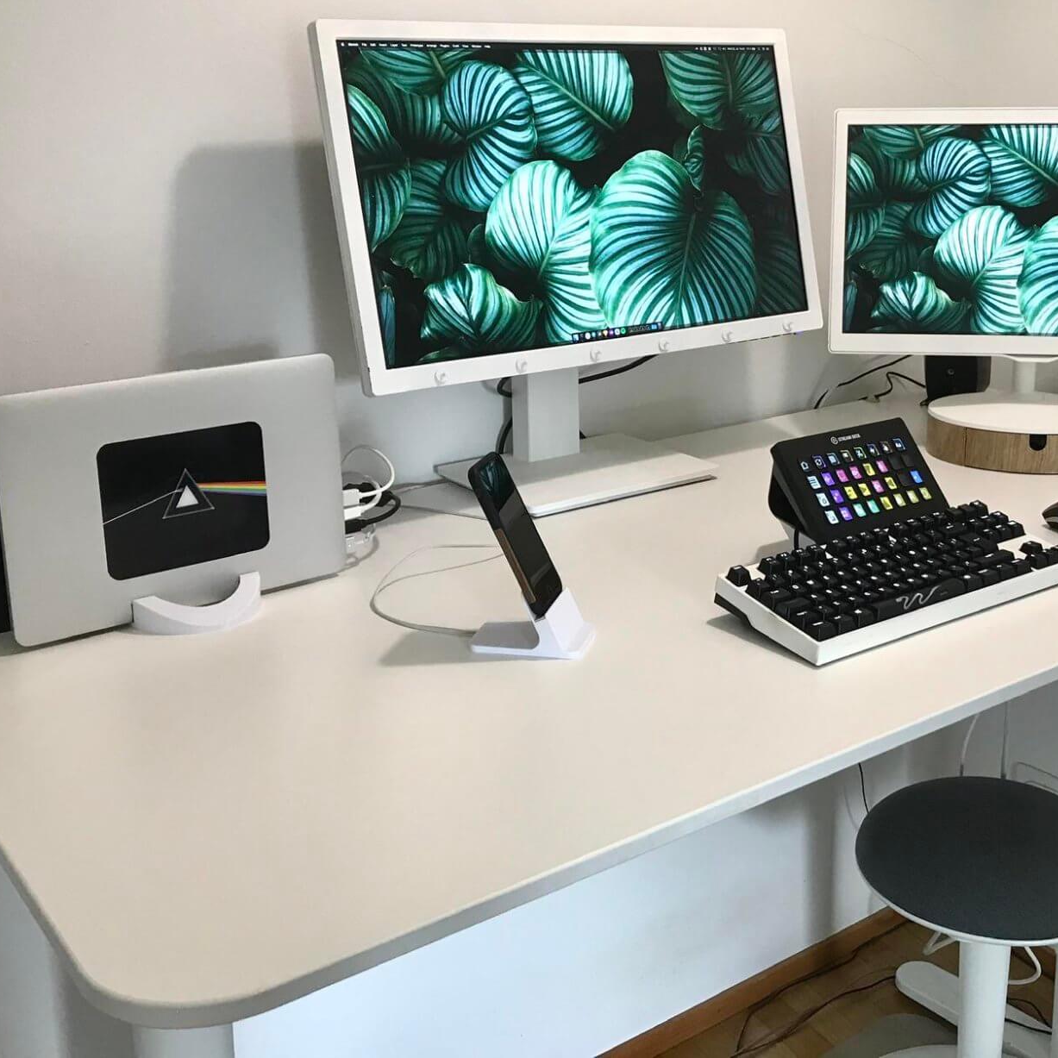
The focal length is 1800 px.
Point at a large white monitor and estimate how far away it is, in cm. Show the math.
Position in the image: (562, 213)
Edges: (328, 172), (810, 254)
Size in pixels = √((810 - 328)² + (254 - 172)²) = 489 px
Physical size ≈ 53.4 cm
Distance = focal length · physical size / size in pixels = 1800 · 53.4 / 489 = 196.6 cm
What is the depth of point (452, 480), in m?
2.07
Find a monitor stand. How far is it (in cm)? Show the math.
Position in the image: (578, 458)
Edges: (440, 465), (712, 475)
Size in pixels = √((712 - 440)² + (475 - 465)²) = 272 px
Physical size ≈ 31.2 cm
Distance = focal length · physical size / size in pixels = 1800 · 31.2 / 272 = 206.5 cm
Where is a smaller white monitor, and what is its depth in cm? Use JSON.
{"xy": [1040, 232], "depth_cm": 214.7}
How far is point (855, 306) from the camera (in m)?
2.19
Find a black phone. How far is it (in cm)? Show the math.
Position in the image: (514, 532)
Edges: (481, 456), (547, 611)
Size in pixels = √((547 - 481)² + (611 - 456)²) = 168 px
Physical size ≈ 14.8 cm
Distance = focal length · physical size / size in pixels = 1800 · 14.8 / 168 = 158.6 cm
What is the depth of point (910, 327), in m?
2.18
